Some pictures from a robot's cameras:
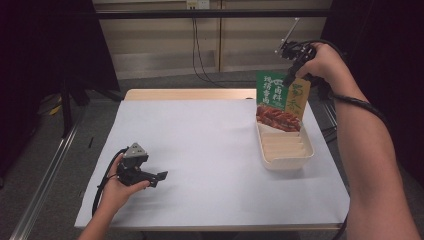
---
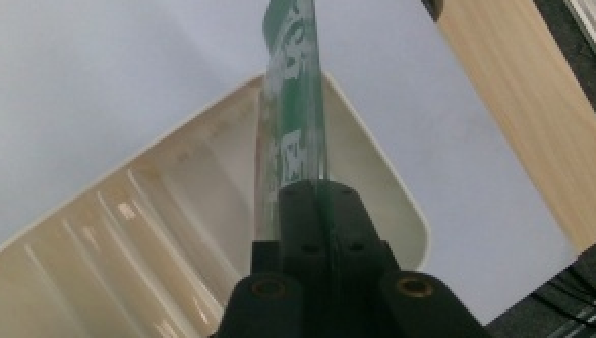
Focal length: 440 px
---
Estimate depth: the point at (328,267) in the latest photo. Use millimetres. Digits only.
84
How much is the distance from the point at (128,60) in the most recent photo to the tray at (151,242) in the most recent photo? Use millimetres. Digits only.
127
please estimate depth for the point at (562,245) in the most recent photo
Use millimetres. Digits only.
345
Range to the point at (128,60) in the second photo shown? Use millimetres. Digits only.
304
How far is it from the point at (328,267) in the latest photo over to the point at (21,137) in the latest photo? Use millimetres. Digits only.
290
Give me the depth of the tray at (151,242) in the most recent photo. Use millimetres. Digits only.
298
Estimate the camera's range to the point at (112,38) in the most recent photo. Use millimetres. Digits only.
302
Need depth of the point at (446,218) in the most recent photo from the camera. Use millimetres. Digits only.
334
